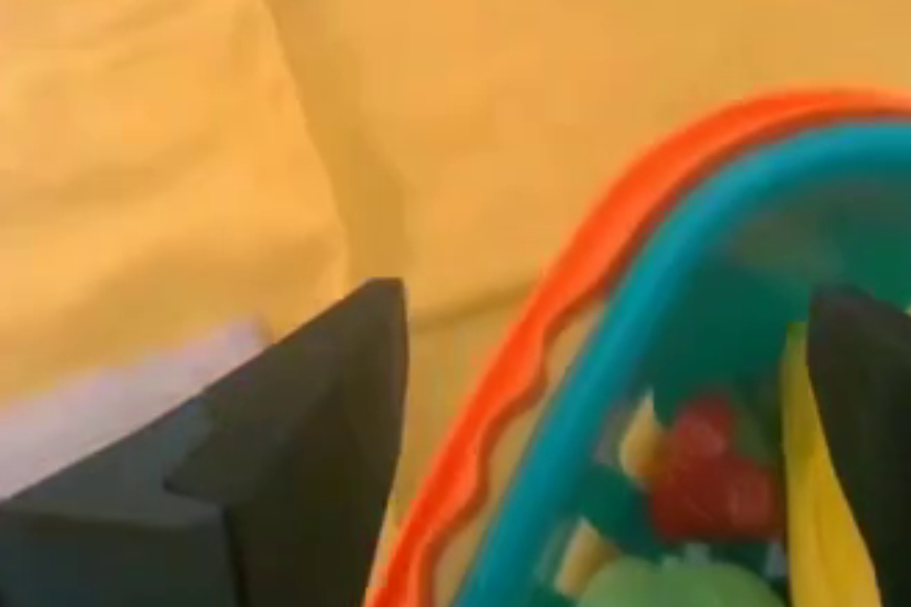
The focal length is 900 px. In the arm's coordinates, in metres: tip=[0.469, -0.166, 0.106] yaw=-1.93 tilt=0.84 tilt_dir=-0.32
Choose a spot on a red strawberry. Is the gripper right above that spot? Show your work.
Red strawberry: at (696, 514)
Going straight down, the gripper lands at: (585, 495)
Gap right in the picture ≈ 0.020 m
Gap up in the picture ≈ -0.008 m
Picture right, in the arm's axes = (cos(yaw), sin(yaw)) = (cos(-1.93), sin(-1.93)) = (-0.352, -0.936)
Picture up, in the arm's axes = (-sin(yaw), cos(yaw)) = (0.936, -0.352)
Move = gap right · picture right + gap up · picture up = 0.020 · (-0.352, -0.936) + (-0.008) · (0.936, -0.352) = (-0.015, -0.016) m
New position = tip + move = (0.469, -0.166) + (-0.015, -0.016) = (0.454, -0.182) m
Length of the move = √((-0.015)² + (-0.016)²) = 0.022 m
Lined up (within 0.02 m)? 0.022 ≥ 0.02, so no
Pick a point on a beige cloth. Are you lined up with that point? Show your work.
Beige cloth: at (184, 9)
Going straight down, the gripper lands at: (585, 495)
Gap right in the picture ≈ -0.111 m
Gap up in the picture ≈ 0.134 m
Picture right, in the arm's axes = (cos(yaw), sin(yaw)) = (cos(-1.93), sin(-1.93)) = (-0.352, -0.936)
Picture up, in the arm's axes = (-sin(yaw), cos(yaw)) = (0.936, -0.352)
Move = gap right · picture right + gap up · picture up = -0.111 · (-0.352, -0.936) + 0.134 · (0.936, -0.352) = (0.164, 0.057) m
New position = tip + move = (0.469, -0.166) + (0.164, 0.057) = (0.633, -0.109) m
Length of the move = √(0.164² + 0.057²) = 0.174 m
Lined up (within 0.02 m)? 0.174 ≥ 0.02, so no
